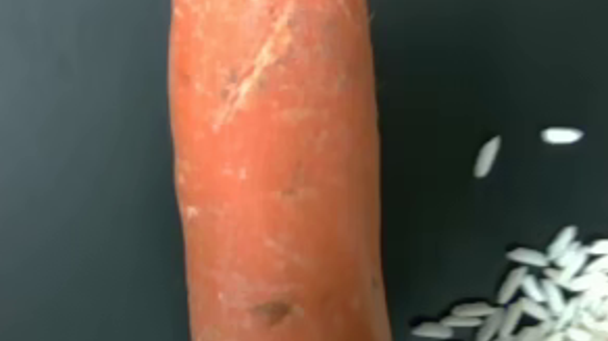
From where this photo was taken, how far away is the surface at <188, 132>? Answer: 0.079 metres.
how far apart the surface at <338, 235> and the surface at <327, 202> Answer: 0.004 metres.
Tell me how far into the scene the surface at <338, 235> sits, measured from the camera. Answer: 0.077 metres.
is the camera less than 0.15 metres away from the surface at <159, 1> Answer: Yep.
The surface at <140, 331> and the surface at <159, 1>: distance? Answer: 0.051 metres.
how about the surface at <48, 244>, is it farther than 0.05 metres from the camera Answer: Yep.
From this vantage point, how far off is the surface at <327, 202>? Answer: 0.076 metres.
